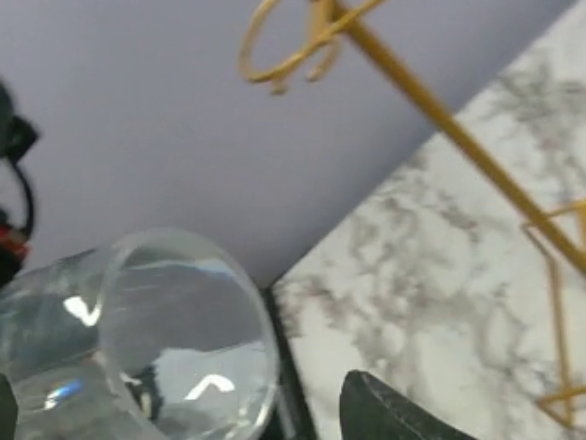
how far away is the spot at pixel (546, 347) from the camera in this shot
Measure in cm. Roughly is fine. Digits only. 55
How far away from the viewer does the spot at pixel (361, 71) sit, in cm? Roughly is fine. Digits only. 81
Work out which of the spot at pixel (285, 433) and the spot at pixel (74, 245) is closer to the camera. spot at pixel (285, 433)
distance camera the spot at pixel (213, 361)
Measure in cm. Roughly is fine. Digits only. 19
